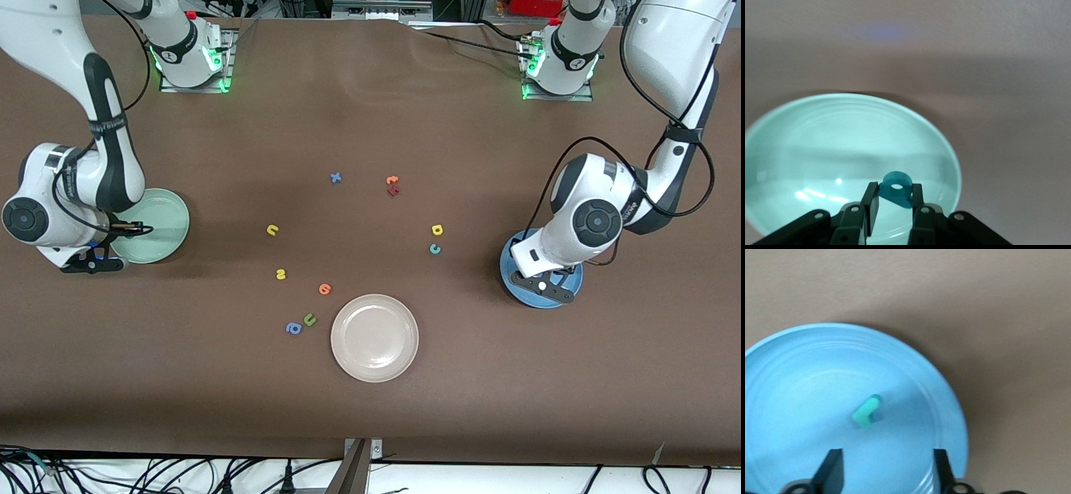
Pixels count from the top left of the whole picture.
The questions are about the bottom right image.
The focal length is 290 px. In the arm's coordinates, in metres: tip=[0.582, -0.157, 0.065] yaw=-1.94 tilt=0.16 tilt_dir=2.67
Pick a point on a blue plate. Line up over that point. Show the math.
Blue plate: at (777, 412)
Going straight down, the gripper lands at: (893, 414)
Offset right in the picture ≈ -0.091 m
Offset up in the picture ≈ 0.003 m
Picture right, in the arm's axes = (cos(yaw), sin(yaw)) = (cos(-1.94), sin(-1.94)) = (-0.361, -0.933)
Picture up, in the arm's axes = (-sin(yaw), cos(yaw)) = (0.933, -0.361)
Move = offset right × picture right + offset up × picture up = -0.091 × (-0.361, -0.933) + 0.003 × (0.933, -0.361) = (0.036, 0.084) m
Goal = tip + move = (0.582, -0.157) + (0.036, 0.084) = (0.618, -0.073) m
Length of the move = √(0.036² + 0.084²) = 0.091 m
Lined up before moving (within 0.02 m)? 0.091 ≥ 0.02, so no
